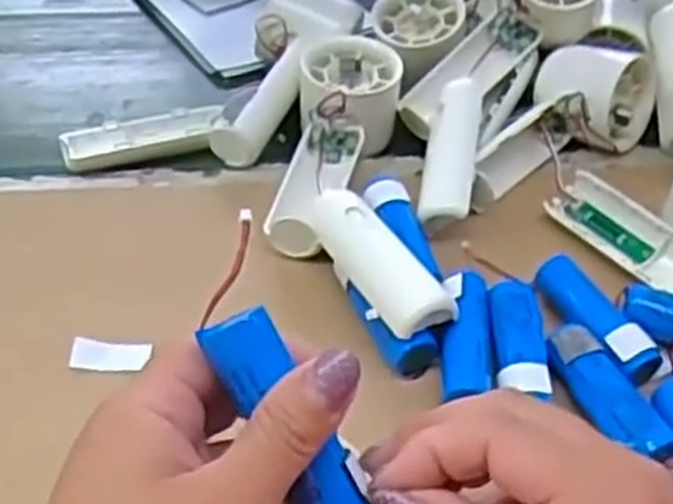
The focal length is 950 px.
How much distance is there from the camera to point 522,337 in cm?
43.2

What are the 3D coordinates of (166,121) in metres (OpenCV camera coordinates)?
(-0.099, -0.077, 0.556)

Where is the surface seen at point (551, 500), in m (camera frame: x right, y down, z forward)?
(0.058, 0.068, 0.257)

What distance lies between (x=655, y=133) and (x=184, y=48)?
1.006ft

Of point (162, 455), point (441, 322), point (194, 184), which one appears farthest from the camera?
point (194, 184)

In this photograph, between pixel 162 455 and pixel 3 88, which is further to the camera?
pixel 3 88

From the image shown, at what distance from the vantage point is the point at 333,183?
524 mm

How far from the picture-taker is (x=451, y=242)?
19.74 inches

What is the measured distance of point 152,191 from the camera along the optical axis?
520 millimetres

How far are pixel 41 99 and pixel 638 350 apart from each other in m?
0.379

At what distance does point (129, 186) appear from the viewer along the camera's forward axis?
52.3 centimetres

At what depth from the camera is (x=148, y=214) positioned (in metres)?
0.506

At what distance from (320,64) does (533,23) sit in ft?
0.422

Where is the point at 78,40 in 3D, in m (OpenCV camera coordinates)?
(-0.174, -0.143, 0.641)

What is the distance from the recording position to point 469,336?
1.407 feet

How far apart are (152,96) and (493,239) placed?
240 mm

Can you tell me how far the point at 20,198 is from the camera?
504mm

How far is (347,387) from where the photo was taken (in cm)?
26.5

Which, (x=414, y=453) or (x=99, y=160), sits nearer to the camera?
(x=414, y=453)

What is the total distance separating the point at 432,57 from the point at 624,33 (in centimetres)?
12.7

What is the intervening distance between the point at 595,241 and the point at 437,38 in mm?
165

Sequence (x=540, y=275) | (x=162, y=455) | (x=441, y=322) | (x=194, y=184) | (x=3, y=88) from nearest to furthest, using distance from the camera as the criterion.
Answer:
(x=162, y=455) → (x=441, y=322) → (x=540, y=275) → (x=194, y=184) → (x=3, y=88)
